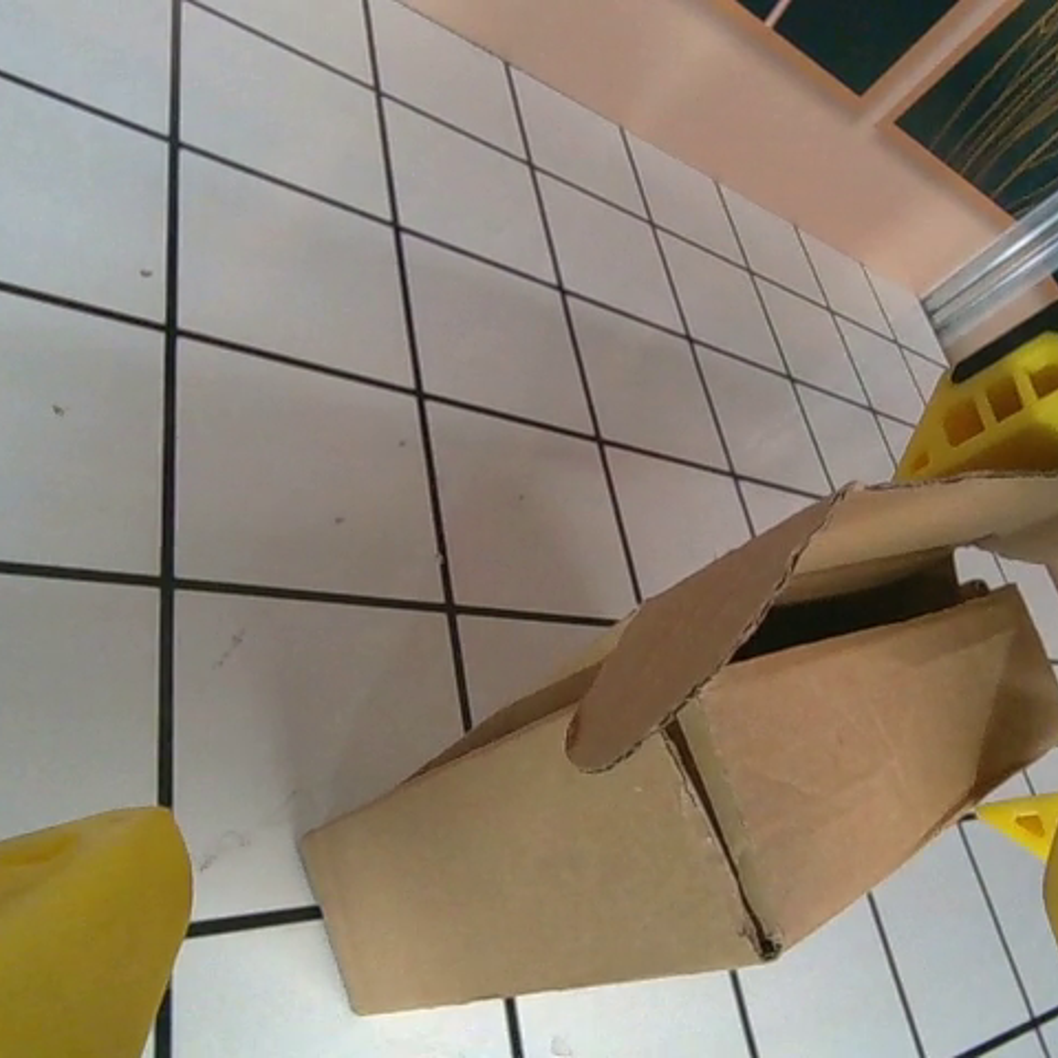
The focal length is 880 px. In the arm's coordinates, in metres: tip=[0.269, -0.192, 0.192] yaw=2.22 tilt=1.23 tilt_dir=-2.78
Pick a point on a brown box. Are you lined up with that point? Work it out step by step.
Brown box: at (799, 710)
Spot straight below the gripper: (127, 1048)
Offset right in the image ≈ 0.062 m
Offset up in the image ≈ 0.045 m
Image right, in the arm's axes = (cos(yaw), sin(yaw)) = (cos(2.22), sin(2.22)) = (-0.605, 0.797)
Image up, in the arm's axes = (-sin(yaw), cos(yaw)) = (-0.797, -0.605)
Move = offset right × image right + offset up × image up = 0.062 × (-0.605, 0.797) + 0.045 × (-0.797, -0.605) = (-0.073, 0.022) m
Goal = tip + move = (0.269, -0.192) + (-0.073, 0.022) = (0.196, -0.170) m
Length of the move = √((-0.073)² + 0.022²) = 0.076 m
Lined up (within 0.02 m)? 0.076 ≥ 0.02, so no
